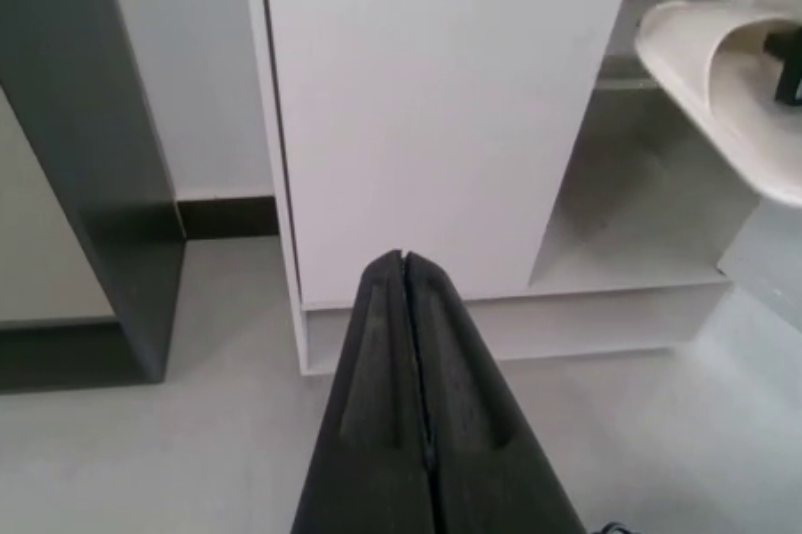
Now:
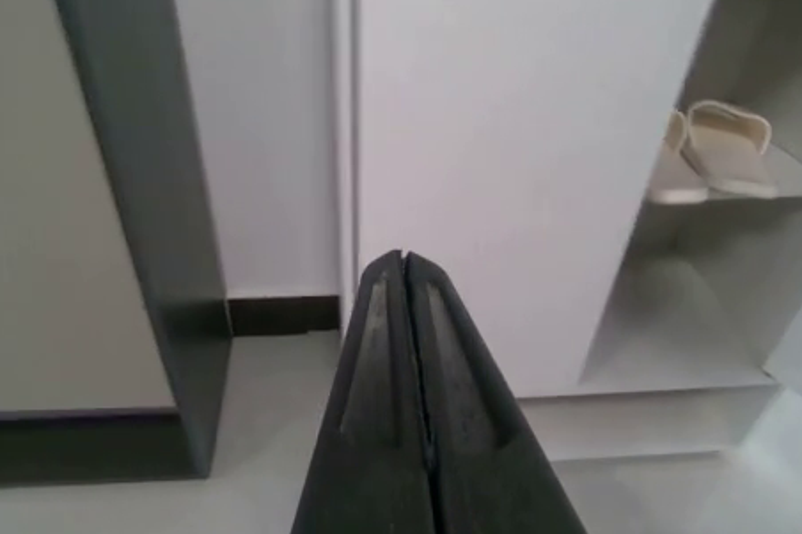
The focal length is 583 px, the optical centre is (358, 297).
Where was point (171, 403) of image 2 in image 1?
[110, 313]
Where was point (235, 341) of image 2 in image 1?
[188, 245]
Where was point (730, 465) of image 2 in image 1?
[680, 361]
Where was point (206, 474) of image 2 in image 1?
[160, 379]
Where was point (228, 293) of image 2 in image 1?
[176, 195]
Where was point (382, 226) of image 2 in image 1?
[309, 121]
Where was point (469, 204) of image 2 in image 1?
[403, 95]
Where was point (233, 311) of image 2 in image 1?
[184, 213]
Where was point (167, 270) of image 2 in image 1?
[90, 173]
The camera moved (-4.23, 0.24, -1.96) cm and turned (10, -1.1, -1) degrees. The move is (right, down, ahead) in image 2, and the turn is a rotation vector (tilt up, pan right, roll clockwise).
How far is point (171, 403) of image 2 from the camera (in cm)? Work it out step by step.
Match in image 1: (110, 313)
Lens distortion: small
With the camera's turn undone = (110, 313) rotated by (-10, 1.1, 1) degrees = (117, 411)
Shift in x = 117 - 171 = -54 px
Pixels from centre = 117 - 358 = -241 px
Depth = (focal length * move right - pixels from centre * move ahead) / shift = (583 * (-4.23) - (-241) * (-1.96)) / (-54) = (-2466.09 - 472.36) / (-54) = -2938.45 / (-54) = 54.4 cm
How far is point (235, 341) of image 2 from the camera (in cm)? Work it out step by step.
Match in image 1: (188, 245)
Lens distortion: small
With the camera's turn undone = (188, 245) rotated by (-10, 1.1, 1) degrees = (200, 344)
Shift in x = 200 - 235 = -35 px
Pixels from centre = 200 - 358 = -158 px
Depth = (focal length * move right - pixels from centre * move ahead) / shift = (583 * (-4.23) - (-158) * (-1.96)) / (-35) = (-2466.09 - 309.68) / (-35) = -2775.77 / (-35) = 79.3 cm
